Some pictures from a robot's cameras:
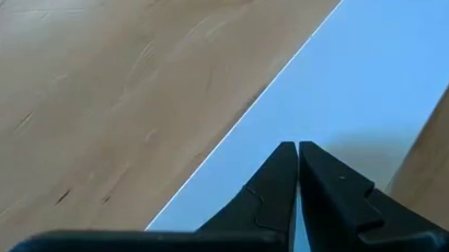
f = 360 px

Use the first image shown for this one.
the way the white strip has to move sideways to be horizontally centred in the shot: left.
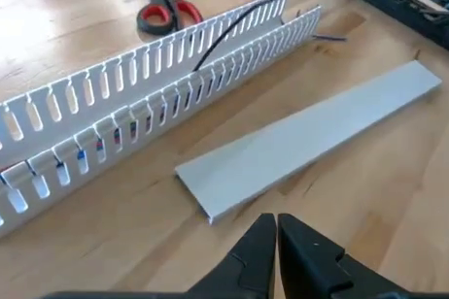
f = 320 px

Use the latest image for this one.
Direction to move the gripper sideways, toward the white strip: left.
